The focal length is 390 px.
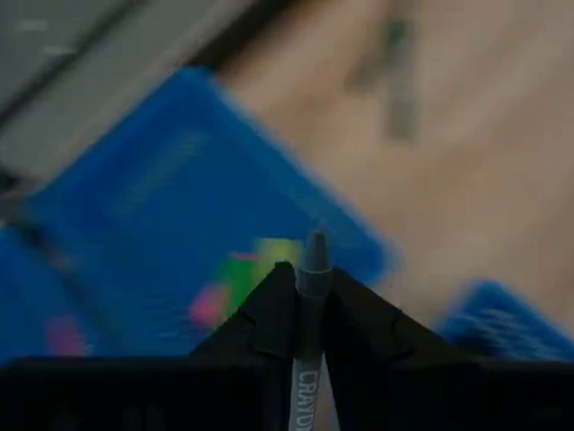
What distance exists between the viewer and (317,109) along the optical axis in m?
0.26

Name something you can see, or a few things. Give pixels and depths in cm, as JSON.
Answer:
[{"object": "thin grey stick", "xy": [313, 259], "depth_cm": 9.0}]

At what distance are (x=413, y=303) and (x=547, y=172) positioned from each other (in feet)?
0.36

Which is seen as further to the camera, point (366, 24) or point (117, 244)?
point (366, 24)

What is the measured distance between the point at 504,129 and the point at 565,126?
3.5cm

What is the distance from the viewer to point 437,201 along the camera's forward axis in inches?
9.15

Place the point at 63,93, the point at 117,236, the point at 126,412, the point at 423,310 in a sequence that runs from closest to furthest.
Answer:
the point at 126,412 < the point at 423,310 < the point at 117,236 < the point at 63,93

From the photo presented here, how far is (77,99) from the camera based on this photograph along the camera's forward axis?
1.30 metres

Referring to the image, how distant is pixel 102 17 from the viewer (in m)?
1.37

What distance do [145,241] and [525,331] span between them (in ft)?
0.69

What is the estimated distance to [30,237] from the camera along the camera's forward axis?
0.21m

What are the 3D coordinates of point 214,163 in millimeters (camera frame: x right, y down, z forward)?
(-47, -33, 248)

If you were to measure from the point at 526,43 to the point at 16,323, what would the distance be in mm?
371

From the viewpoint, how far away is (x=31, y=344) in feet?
0.77

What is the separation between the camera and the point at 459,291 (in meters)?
0.22

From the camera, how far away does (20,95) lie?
1.33m

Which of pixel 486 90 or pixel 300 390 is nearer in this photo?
pixel 300 390

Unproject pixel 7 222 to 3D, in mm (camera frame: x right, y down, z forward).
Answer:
(-162, 4, 218)
